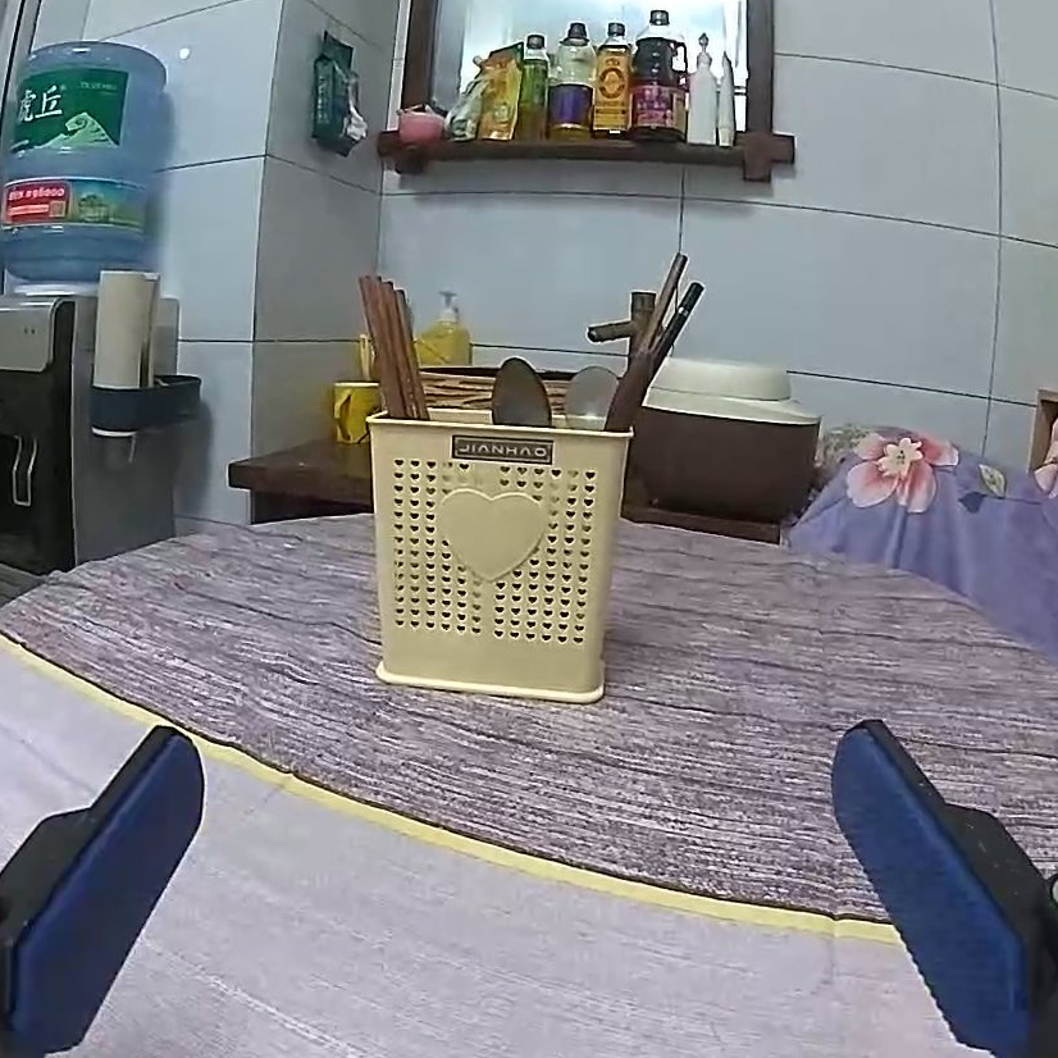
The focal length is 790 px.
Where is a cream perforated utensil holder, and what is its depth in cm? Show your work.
Pixel: (497, 525)
Edges: (376, 547), (611, 568)
Size in the image = √((611 − 376)² + (568 − 547)²) = 236 px
True size ≈ 13.0 cm
Depth = focal length × true size ÷ size in the image = 790 × 13.0 ÷ 236 = 43.5 cm
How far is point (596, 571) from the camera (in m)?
0.422
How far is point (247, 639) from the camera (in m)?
0.489
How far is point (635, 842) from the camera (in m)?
0.308
